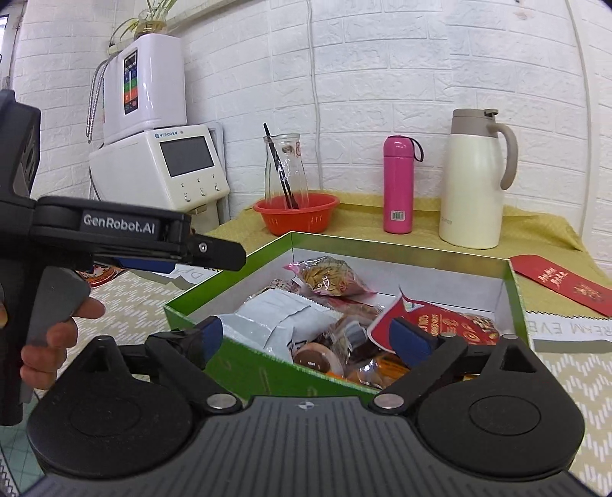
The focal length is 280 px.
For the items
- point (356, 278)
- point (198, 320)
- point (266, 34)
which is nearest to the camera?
point (198, 320)

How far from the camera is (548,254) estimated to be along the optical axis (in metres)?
0.399

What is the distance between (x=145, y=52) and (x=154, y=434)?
821 millimetres

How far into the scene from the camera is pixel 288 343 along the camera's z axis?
21.1 centimetres

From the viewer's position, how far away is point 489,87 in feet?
1.444

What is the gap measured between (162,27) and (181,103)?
281mm

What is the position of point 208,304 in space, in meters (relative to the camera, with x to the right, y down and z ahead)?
(-0.097, 0.055, 0.266)

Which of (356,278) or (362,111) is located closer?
(356,278)

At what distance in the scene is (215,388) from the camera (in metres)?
0.061

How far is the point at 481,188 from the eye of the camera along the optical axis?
430mm

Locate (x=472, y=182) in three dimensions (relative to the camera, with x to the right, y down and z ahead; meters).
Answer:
(0.293, -0.118, 0.437)

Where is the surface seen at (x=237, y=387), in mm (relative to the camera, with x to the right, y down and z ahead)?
(-55, 109, 201)

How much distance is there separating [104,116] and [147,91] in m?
0.238

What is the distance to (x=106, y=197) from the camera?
72.7 cm

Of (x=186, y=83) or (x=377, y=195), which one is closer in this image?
(x=377, y=195)

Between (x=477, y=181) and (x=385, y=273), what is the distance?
0.274m

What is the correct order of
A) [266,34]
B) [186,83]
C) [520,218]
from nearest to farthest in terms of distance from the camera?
[520,218]
[266,34]
[186,83]

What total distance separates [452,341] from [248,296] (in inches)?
10.30

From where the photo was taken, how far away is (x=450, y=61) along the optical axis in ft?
1.499

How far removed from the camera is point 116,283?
1.372 feet

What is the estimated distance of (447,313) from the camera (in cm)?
23.4

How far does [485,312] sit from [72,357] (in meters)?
0.485

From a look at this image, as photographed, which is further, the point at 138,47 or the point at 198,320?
the point at 138,47
